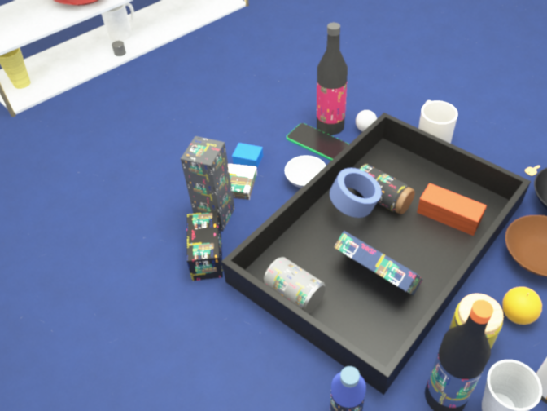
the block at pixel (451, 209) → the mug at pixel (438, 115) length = 0.33 m
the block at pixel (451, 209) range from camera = 1.24 m
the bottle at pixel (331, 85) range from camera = 1.39 m
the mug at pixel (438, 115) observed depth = 1.46 m
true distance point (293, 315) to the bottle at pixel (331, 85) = 0.60 m
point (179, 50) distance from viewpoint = 1.80 m
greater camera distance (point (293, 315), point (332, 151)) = point (332, 151)
